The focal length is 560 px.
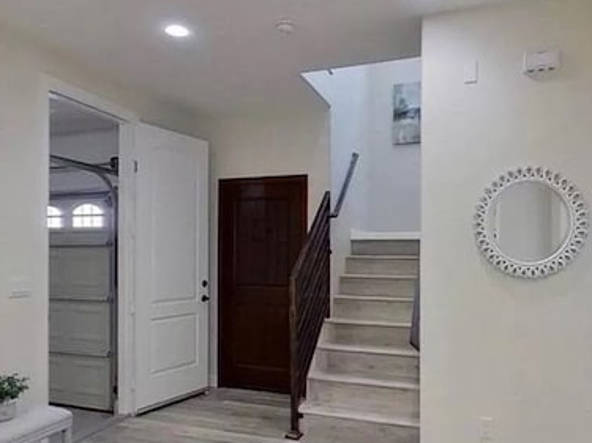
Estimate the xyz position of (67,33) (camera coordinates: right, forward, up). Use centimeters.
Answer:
(-140, 338, 114)

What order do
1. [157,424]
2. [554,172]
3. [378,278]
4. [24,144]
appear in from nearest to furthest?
[554,172] < [24,144] < [157,424] < [378,278]

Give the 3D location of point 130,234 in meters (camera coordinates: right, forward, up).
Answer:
(-1.34, 4.45, -0.10)

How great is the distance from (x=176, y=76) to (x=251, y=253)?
1856 millimetres

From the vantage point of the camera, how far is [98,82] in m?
4.10

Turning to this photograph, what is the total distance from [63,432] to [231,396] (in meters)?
2.08

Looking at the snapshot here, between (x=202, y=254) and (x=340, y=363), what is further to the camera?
(x=202, y=254)

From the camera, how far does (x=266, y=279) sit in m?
5.27

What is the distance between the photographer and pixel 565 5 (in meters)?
2.88

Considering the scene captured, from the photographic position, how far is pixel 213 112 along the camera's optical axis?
5.32 metres

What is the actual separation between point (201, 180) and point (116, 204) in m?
0.81

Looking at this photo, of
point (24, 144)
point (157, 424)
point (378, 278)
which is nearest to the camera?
point (24, 144)

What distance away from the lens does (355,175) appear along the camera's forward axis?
5.89 metres

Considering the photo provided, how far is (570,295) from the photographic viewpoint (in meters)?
2.83

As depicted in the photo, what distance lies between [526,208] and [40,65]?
307cm

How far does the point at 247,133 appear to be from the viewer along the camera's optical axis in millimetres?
5355

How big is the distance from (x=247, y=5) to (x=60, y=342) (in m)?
3.39

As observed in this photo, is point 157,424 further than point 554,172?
Yes

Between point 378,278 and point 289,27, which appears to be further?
point 378,278

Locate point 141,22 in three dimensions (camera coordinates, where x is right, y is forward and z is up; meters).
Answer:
(-0.90, 3.24, 1.16)

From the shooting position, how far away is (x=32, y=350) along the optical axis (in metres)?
3.44

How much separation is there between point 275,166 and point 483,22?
2.59 m

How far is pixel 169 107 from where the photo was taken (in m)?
5.01
